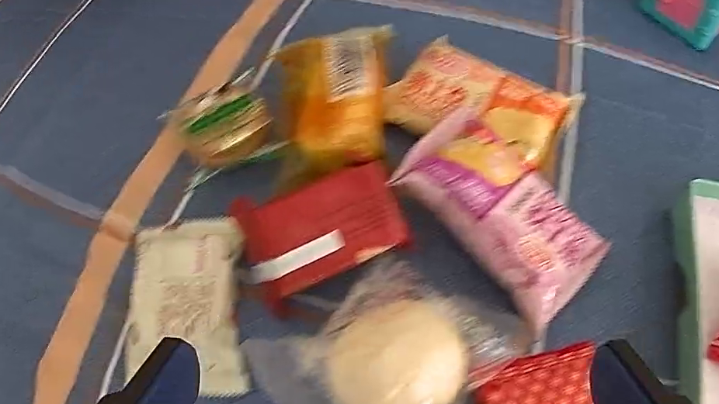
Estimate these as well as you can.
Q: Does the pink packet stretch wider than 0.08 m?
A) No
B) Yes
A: A
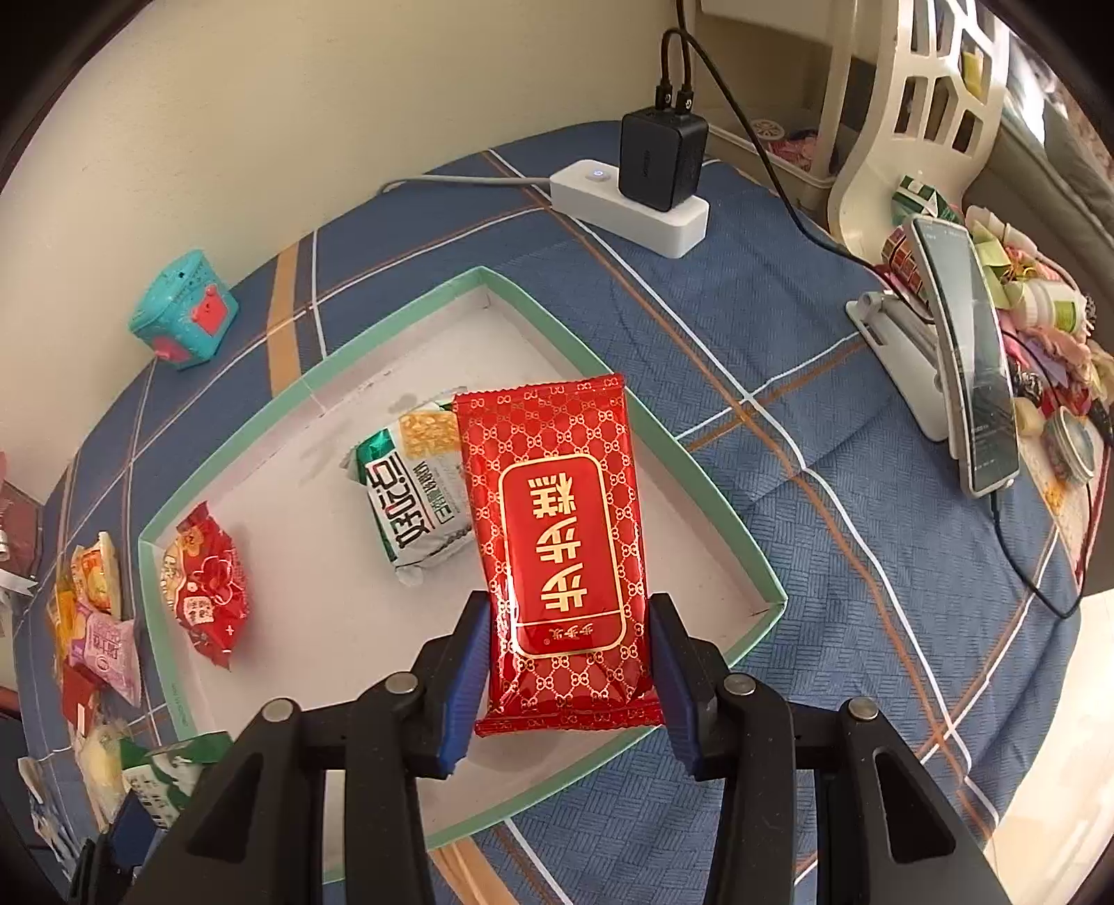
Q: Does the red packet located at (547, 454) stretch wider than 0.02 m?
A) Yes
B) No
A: A
